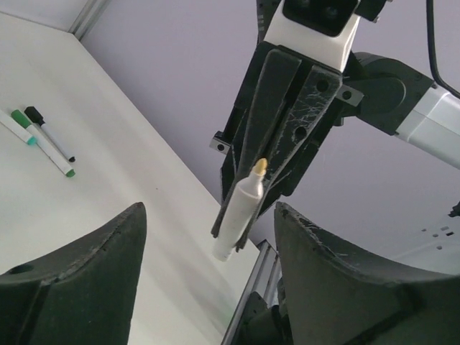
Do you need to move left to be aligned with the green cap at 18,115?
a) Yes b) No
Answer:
a)
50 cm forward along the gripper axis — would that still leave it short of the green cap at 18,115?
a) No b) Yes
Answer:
a)
